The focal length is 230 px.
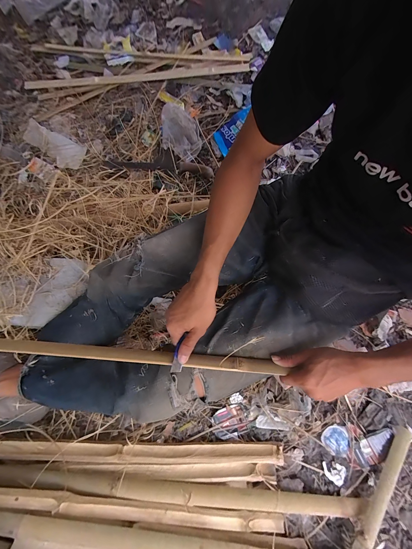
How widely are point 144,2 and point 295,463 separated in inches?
73.90

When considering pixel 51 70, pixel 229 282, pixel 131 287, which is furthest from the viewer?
pixel 51 70

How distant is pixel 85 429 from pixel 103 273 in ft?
1.514

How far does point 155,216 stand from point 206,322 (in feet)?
1.584

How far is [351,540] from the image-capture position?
0.522 meters

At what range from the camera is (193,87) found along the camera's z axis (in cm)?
90.8

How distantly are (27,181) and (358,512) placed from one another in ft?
4.497

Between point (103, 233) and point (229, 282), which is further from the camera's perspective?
point (103, 233)

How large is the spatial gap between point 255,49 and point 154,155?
2.022 feet

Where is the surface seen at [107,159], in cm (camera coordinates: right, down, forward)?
(-37.3, -43.7, 85.1)

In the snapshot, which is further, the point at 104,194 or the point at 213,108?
the point at 213,108

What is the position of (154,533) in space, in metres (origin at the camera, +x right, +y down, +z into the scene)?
(-0.113, 0.565, 0.491)

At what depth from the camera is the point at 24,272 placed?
625 millimetres

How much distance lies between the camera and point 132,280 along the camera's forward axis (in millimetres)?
463

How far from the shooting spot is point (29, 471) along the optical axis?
52.6 cm

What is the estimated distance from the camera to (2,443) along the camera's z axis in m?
0.570

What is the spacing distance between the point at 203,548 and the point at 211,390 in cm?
37.9

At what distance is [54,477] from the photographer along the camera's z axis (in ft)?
1.714

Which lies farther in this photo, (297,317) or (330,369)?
(297,317)

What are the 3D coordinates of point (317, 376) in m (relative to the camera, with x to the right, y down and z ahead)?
(0.176, 0.161, 0.354)

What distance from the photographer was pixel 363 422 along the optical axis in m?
0.603

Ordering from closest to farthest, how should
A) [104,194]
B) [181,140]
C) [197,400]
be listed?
1. [197,400]
2. [104,194]
3. [181,140]

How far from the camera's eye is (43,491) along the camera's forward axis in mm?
495
